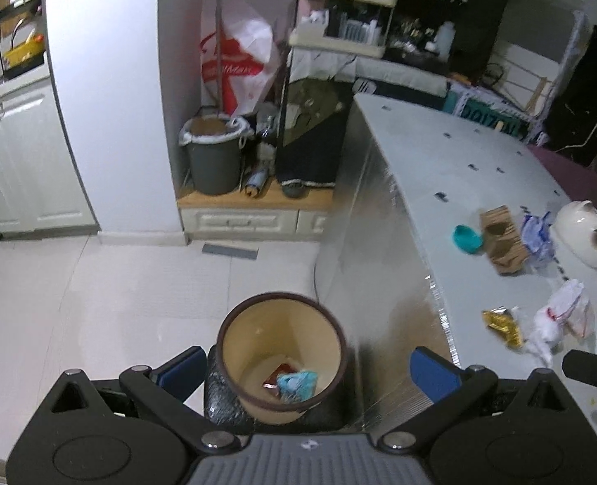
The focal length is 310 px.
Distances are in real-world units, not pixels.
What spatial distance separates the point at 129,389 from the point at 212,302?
3.723ft

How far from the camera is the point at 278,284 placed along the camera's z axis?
124.6 cm

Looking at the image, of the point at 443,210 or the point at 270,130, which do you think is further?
the point at 270,130

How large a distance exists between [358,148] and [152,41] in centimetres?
69.9

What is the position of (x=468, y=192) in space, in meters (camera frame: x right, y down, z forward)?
(0.346, -0.112, 0.558)

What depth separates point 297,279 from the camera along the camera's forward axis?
1.27 meters

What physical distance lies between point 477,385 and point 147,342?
1.16 metres

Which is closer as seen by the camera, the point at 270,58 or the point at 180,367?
the point at 180,367

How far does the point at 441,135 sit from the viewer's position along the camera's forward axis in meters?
0.75

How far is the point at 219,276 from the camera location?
1.24 m

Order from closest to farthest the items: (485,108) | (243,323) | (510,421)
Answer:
(510,421) → (243,323) → (485,108)

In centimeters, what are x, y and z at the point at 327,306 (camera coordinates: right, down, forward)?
(9.7, 21.4, 101.0)

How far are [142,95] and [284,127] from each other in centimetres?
52.5

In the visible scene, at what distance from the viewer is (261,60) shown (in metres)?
0.92

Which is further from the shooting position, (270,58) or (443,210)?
(270,58)

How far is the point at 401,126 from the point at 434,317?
21.77 inches

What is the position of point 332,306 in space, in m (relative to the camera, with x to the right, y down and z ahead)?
(0.104, 0.198, 0.939)

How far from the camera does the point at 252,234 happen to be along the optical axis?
135.2cm

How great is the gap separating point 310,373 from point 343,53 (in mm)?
976

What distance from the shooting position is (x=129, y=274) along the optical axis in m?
1.20

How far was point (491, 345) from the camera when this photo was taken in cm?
31.8

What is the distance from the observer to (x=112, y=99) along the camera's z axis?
820mm

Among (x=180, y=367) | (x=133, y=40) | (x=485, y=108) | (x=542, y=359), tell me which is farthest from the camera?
(x=485, y=108)
